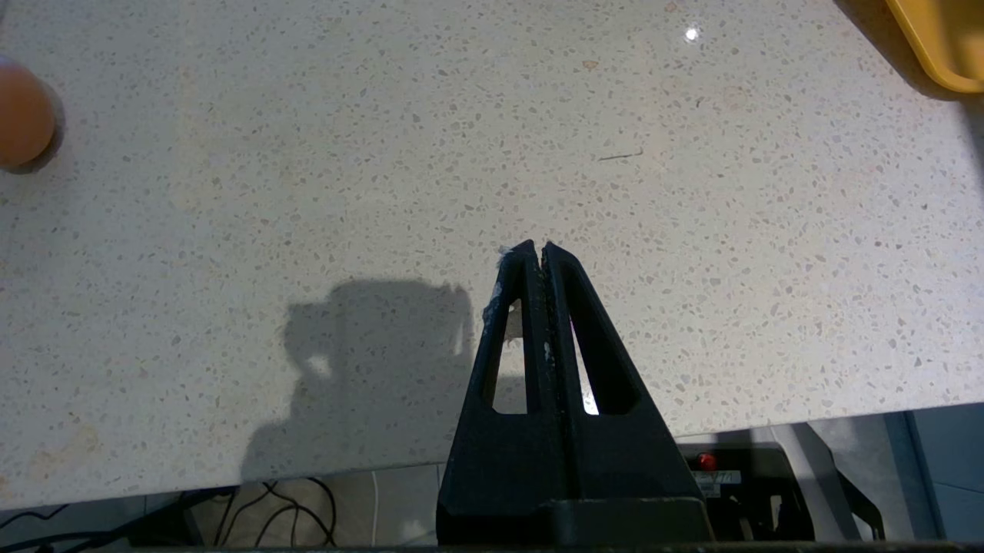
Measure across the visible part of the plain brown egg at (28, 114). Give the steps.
True size ≈ 4.7 cm
Edges: (28, 71), (28, 164)
Size in the image = 164 - 71 = 93 px
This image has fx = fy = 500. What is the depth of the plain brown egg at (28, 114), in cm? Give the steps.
Distance = focal length · true size / size in the image = 500 · 4.7 / 93 = 25.3 cm
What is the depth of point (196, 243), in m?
0.254
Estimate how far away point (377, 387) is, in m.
0.242
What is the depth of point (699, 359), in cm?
24.7
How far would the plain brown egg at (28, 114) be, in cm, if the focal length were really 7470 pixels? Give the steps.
Distance = focal length · true size / size in the image = 7470 · 4.7 / 93 = 377.5 cm
